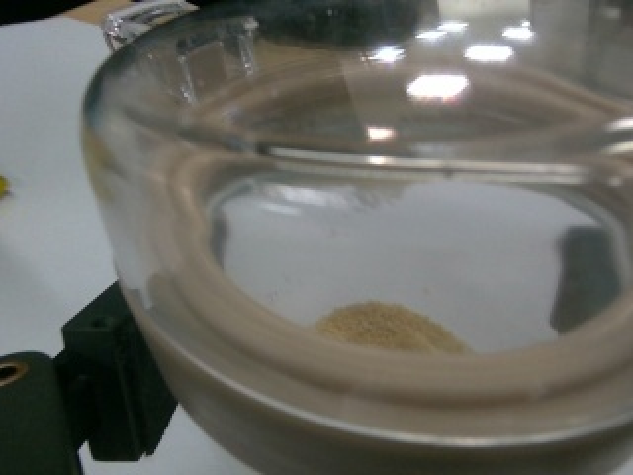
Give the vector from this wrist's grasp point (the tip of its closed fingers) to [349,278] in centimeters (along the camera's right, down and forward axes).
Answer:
(-0.5, 1.1, 7.0)

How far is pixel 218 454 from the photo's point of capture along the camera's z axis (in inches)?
5.76

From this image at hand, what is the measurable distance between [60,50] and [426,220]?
1.132ft

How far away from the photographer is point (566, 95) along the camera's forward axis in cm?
24.8

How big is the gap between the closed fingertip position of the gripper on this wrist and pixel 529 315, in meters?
0.082

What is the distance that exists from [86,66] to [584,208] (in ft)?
1.190

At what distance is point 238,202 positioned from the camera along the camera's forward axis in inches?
8.47

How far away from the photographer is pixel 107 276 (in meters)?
0.203

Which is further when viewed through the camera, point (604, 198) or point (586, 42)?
point (586, 42)

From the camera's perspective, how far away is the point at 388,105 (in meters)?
0.253

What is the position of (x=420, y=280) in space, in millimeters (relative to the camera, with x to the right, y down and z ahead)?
(43, 18, 175)

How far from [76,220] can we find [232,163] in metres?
0.084

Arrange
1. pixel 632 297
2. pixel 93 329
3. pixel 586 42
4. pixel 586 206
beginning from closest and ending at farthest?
pixel 93 329, pixel 632 297, pixel 586 206, pixel 586 42

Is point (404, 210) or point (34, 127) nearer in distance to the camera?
point (404, 210)

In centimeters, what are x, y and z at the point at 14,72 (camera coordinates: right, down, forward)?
(-22.8, -12.6, 34.8)

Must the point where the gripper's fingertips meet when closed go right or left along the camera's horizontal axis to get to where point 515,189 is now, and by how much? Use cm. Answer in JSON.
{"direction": "right", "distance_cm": 7.9}

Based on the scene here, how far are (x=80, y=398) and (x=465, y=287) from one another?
140mm

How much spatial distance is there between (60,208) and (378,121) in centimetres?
17.7

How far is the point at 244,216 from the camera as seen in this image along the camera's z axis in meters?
0.210

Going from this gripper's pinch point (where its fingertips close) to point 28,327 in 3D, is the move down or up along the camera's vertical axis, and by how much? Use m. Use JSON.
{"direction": "down", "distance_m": 0.031}

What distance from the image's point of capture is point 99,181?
0.239 m

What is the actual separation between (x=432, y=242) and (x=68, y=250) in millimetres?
172

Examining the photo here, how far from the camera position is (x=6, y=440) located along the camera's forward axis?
5.5 centimetres

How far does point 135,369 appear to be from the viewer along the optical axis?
73mm

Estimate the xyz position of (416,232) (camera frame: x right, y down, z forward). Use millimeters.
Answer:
(45, -2, 192)

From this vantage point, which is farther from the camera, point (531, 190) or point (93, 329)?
point (531, 190)

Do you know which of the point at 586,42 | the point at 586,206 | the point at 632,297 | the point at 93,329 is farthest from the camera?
the point at 586,42
